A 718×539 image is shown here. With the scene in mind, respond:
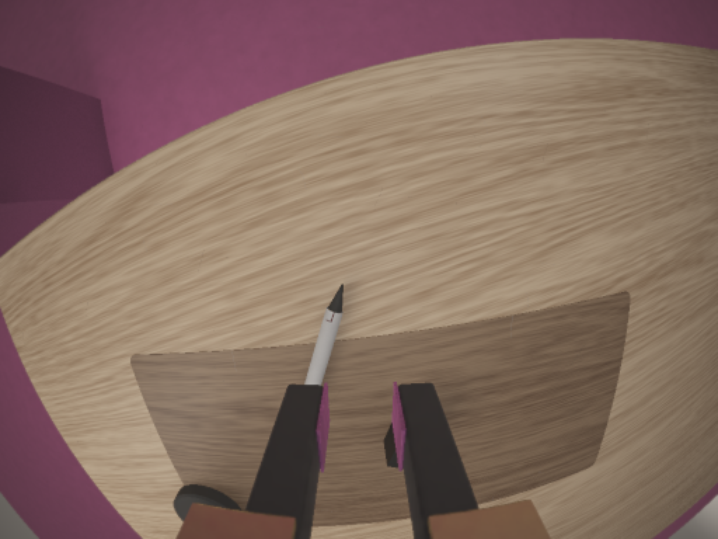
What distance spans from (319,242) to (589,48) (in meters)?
0.335

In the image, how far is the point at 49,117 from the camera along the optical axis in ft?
2.329

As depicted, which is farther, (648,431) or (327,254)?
(648,431)

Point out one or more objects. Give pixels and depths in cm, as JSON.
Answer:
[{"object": "marker", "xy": [326, 340], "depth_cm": 26.7}]

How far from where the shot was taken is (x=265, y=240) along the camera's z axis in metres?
0.265

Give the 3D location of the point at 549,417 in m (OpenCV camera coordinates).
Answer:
(0.210, 0.163, 0.309)

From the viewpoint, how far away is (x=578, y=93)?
24.5 centimetres

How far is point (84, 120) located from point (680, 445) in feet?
6.338

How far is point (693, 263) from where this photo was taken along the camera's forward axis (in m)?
0.282

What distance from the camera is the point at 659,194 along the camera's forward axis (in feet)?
0.869

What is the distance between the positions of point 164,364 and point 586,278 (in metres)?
0.421

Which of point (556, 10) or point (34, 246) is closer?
point (34, 246)

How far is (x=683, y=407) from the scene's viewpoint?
1.081ft

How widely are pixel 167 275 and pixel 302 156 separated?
15.8 centimetres

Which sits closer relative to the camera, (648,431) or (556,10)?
(648,431)

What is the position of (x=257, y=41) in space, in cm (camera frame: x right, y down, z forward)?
(-37.2, -83.5, 100.6)

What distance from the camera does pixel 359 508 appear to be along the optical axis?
32.5 cm

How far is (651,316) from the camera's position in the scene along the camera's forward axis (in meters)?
0.292
